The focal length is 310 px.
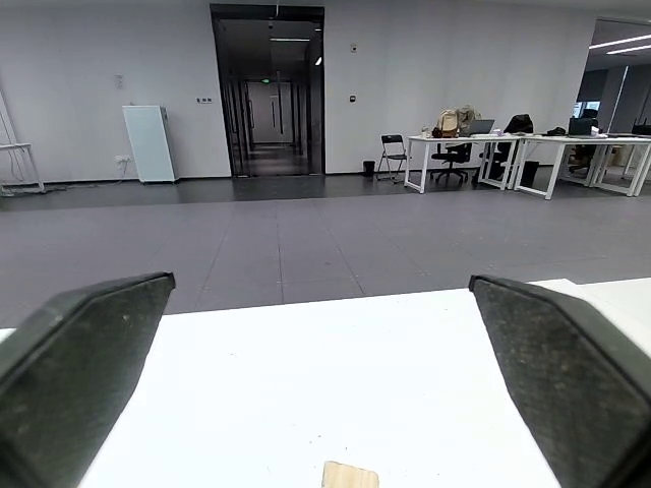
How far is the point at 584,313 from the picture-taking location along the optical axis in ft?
0.204

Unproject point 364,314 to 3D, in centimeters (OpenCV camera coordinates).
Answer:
(5.3, 6.7, 39.1)

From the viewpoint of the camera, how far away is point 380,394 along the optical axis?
0.279 metres

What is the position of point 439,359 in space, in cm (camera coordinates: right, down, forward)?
(12.1, 10.1, 31.9)

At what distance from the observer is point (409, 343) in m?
0.343

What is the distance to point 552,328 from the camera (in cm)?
6.4

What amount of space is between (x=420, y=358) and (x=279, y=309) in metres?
0.182

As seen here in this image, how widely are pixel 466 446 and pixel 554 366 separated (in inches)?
8.49

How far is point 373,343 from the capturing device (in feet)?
1.125

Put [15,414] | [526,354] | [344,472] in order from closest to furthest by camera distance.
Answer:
[15,414], [526,354], [344,472]

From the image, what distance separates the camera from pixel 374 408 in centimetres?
26.6

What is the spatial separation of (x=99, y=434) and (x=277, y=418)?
8.39 inches

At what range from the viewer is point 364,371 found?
30.5 centimetres

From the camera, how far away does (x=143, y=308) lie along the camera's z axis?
8.3 cm

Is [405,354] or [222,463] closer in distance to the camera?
[222,463]

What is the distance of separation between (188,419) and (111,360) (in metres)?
0.227

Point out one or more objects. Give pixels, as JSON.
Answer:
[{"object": "dark doorway", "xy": [270, 90]}]

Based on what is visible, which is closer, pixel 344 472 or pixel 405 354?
pixel 344 472
